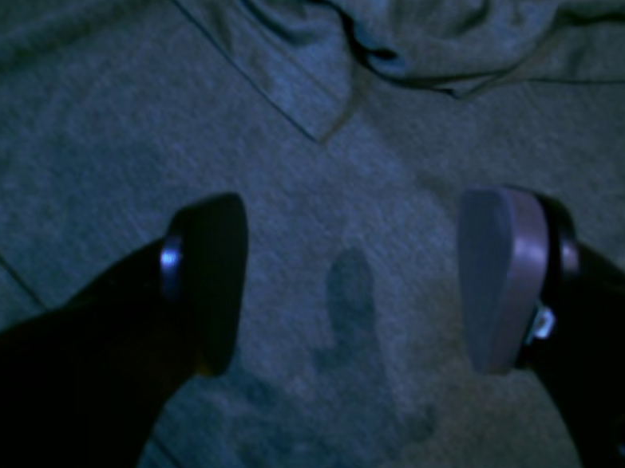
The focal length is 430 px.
Question: How far back from the lens is pixel (243,334)?
A. 20 centimeters B. 42 centimeters C. 90 centimeters
Answer: A

Question: Report the point-to-point distance between pixel (138,149) and pixel (243,334).
A. 17 centimeters B. 10 centimeters C. 6 centimeters
Answer: B

Question: Could you tell me how far apart pixel (327,190) and pixel (358,298) really are?
A. 6 centimeters B. 3 centimeters
Answer: A

Question: Give the depth of pixel (175,422) relative to the camera.
A. 26 centimeters B. 18 centimeters
Answer: B

Question: Let me know the depth of pixel (611,185).
A. 86 centimeters B. 23 centimeters C. 45 centimeters D. 167 centimeters
Answer: B

Question: Distance between pixel (175,422) and pixel (448,237) please
A. 15 centimeters B. 67 centimeters C. 7 centimeters D. 32 centimeters
Answer: A

Question: please estimate depth for pixel (358,298)
A. 20 centimeters B. 12 centimeters
Answer: A

